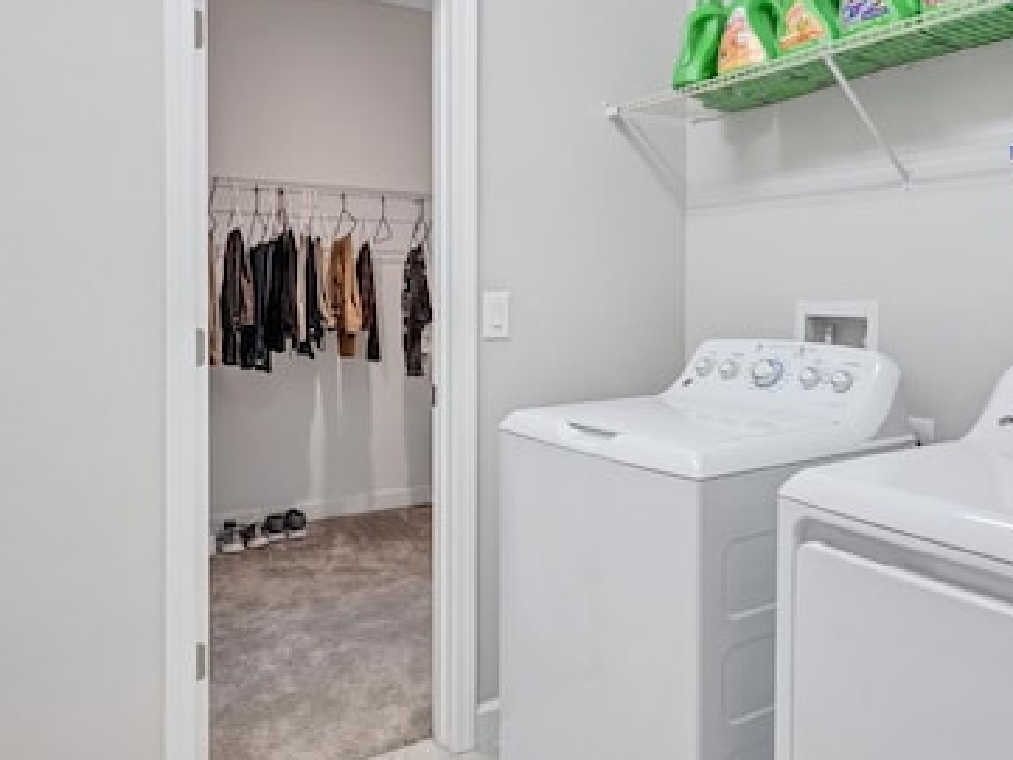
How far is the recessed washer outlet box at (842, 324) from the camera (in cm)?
204.9
